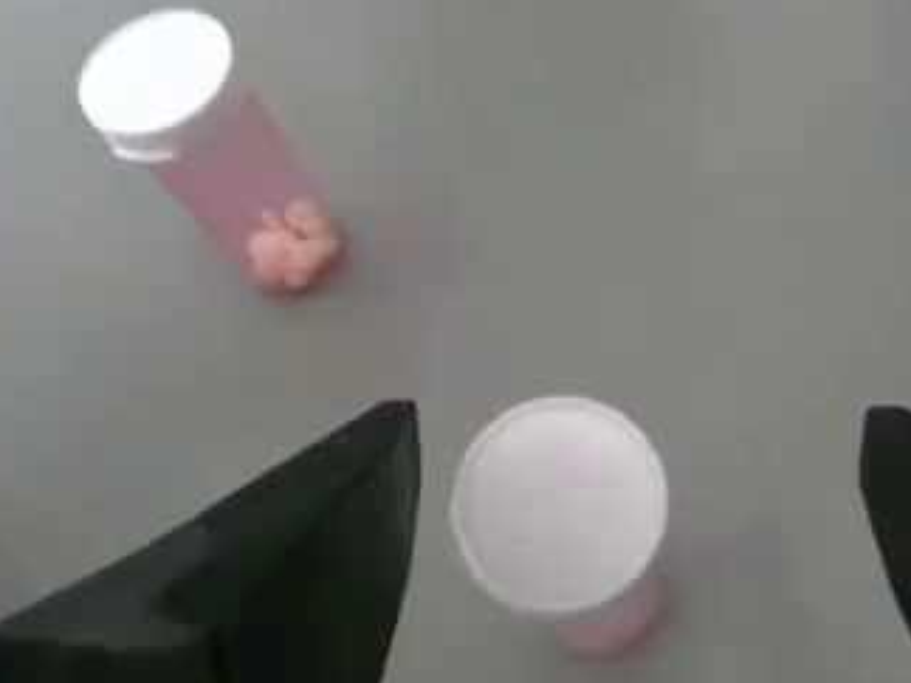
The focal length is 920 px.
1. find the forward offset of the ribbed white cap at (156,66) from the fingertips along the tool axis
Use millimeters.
51
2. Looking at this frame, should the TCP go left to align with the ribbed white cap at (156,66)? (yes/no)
Yes
